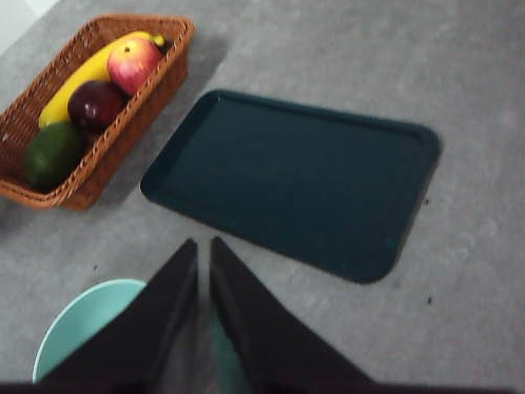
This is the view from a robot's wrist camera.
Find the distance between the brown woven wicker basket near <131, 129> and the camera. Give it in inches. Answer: 21.3
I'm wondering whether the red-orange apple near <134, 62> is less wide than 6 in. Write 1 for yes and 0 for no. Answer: 1
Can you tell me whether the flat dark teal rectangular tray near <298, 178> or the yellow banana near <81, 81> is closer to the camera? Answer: flat dark teal rectangular tray
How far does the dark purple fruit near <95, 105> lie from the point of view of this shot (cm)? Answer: 54.7
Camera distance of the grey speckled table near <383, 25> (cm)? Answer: 54.7
